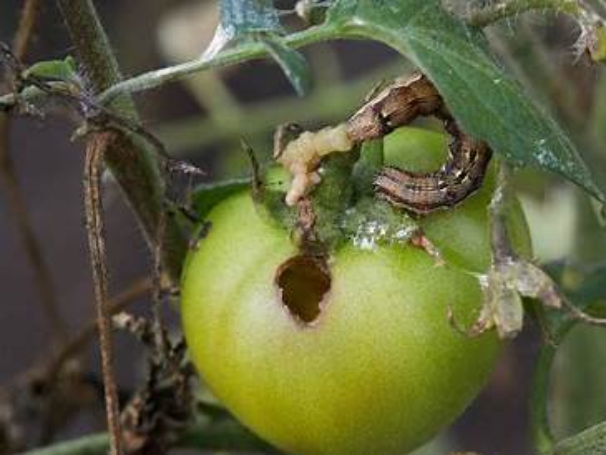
Measured from the camera, the damaged leaf at pixel (510,274) is 33.7 centimetres away.
Edge to edge, the damaged leaf at pixel (510,274) spans 1.0 centimetres.
The breadth of the chewed hole at pixel (303,286) is about 0.8 centimetres.
distance from the green stem at pixel (211,62) to the caterpillar at pixel (381,125) is roughly 3.2 centimetres
At full length, the caterpillar at pixel (381,125) measures close to 3.6 centimetres.
